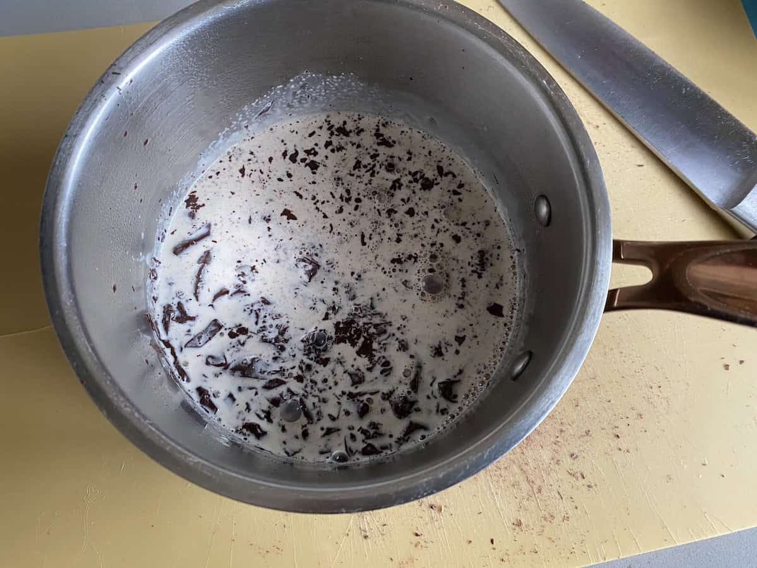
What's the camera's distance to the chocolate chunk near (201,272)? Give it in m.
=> 0.298 meters
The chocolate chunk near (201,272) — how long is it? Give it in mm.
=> 19 millimeters
